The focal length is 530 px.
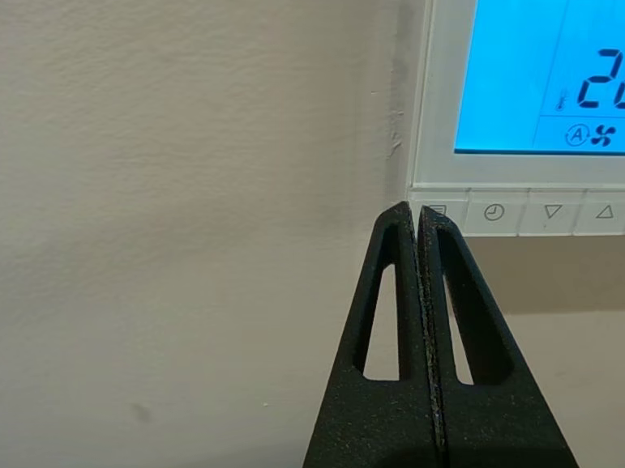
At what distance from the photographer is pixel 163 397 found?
0.656ft

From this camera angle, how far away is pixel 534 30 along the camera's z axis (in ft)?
0.371

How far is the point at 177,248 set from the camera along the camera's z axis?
164 mm

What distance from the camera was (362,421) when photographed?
0.245 feet

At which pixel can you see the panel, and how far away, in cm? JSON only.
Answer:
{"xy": [438, 87], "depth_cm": 12.0}

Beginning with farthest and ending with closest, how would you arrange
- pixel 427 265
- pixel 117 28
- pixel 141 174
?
1. pixel 141 174
2. pixel 117 28
3. pixel 427 265

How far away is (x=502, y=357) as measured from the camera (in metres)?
0.084

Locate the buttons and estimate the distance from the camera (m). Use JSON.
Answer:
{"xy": [554, 212], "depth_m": 0.137}

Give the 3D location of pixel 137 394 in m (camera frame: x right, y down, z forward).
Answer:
(-0.063, 0.059, 0.199)

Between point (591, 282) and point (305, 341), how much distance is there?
0.102 metres

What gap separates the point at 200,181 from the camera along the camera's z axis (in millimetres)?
152

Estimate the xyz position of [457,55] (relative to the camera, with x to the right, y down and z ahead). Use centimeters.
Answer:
(3.3, -4.0, 11.6)

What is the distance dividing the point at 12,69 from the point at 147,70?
0.104 ft

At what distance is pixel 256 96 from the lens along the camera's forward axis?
13.8 cm

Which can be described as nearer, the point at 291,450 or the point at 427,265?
the point at 427,265

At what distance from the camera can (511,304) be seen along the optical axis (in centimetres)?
17.8

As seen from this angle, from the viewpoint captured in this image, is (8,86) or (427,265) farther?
(8,86)

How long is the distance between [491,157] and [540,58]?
2.6 centimetres

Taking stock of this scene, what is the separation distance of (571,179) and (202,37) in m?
0.100
